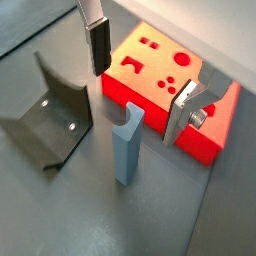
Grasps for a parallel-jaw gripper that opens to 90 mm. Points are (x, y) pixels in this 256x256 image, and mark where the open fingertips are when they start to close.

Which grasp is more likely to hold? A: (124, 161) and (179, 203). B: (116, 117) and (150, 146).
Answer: B

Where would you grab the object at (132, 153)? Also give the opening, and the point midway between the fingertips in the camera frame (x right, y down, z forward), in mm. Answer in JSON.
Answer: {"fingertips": [[121, 116], [143, 160]], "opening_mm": 58, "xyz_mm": [9, 8, 203]}

